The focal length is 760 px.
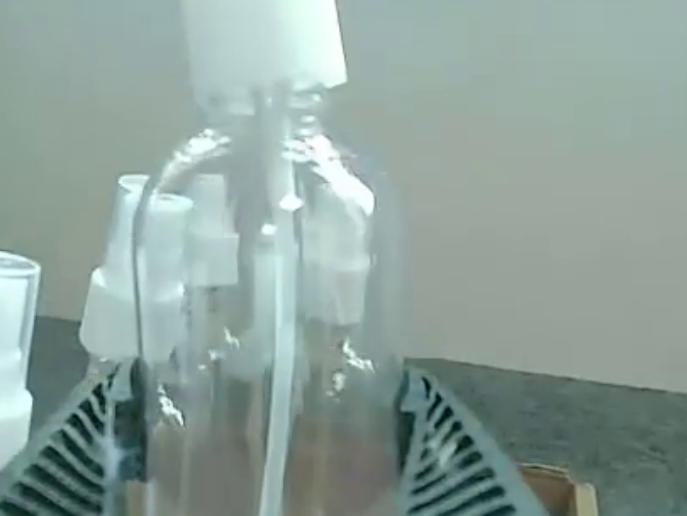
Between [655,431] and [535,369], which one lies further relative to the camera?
[535,369]

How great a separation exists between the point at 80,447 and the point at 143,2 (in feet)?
1.132

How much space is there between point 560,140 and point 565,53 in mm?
40

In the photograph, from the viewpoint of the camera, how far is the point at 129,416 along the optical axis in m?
0.111

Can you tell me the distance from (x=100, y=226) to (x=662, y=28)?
1.021 feet

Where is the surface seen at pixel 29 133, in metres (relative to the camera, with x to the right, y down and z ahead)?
(-0.184, -0.073, 0.439)

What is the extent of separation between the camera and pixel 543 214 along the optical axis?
0.380 meters

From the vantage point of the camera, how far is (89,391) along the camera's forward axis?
0.112m

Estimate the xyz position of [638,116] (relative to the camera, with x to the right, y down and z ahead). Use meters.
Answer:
(0.134, -0.064, 0.356)

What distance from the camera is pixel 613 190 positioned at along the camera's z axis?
368 millimetres

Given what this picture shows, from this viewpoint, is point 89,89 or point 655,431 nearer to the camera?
point 655,431

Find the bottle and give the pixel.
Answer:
[263,342]

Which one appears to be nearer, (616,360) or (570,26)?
(570,26)

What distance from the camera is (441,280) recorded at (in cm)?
40.2

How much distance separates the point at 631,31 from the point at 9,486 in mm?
330

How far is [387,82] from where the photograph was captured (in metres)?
0.380

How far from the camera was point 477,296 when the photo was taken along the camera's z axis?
40.0 cm

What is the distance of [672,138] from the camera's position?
35.5 cm
